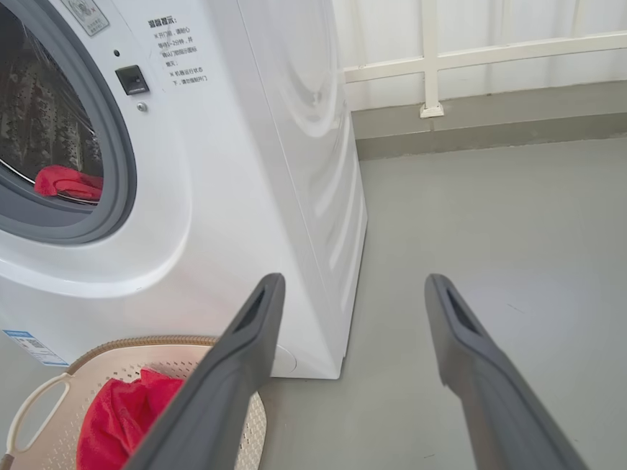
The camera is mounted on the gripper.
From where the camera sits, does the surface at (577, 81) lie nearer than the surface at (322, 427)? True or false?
False
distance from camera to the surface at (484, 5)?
0.960 m
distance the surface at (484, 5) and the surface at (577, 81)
0.414 m
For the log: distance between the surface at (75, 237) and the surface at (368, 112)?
0.995 m
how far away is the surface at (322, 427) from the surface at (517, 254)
0.470 m
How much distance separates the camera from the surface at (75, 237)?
0.456 m
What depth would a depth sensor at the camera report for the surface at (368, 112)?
1.211 m
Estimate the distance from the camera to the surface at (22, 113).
0.572 m
